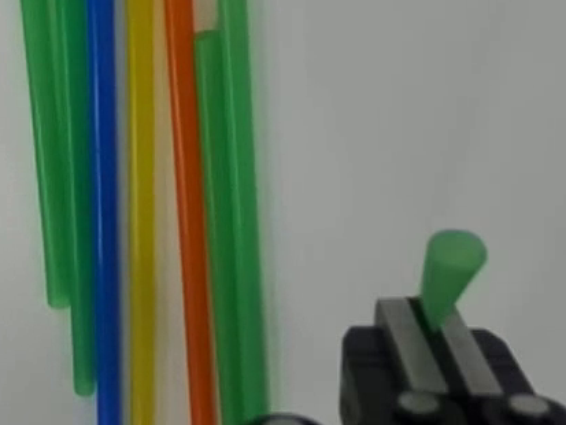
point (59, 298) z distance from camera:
30.3 cm
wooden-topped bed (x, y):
no wooden-topped bed in view
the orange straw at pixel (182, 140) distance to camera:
26.8 cm
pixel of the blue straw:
(104, 169)
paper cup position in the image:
not visible
